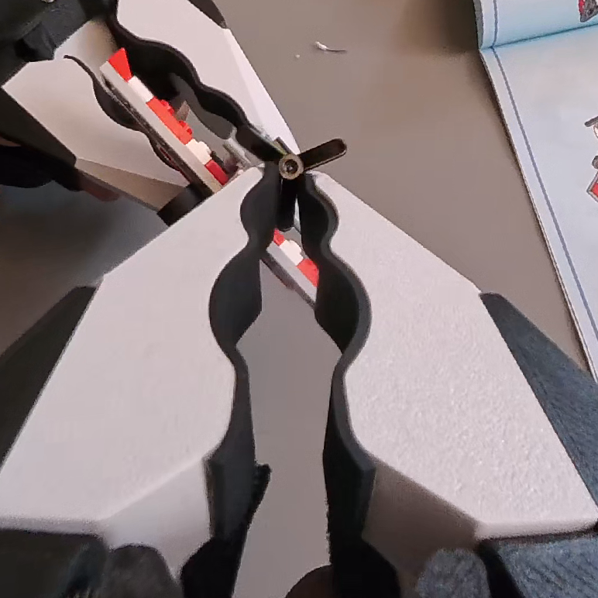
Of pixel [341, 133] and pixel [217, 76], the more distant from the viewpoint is pixel [341, 133].
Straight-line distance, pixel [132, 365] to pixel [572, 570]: 5.5 cm.
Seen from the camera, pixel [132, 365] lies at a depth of 8.3 cm.
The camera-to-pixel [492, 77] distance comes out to 32.0 cm.
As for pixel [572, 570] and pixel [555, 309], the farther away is pixel [555, 309].
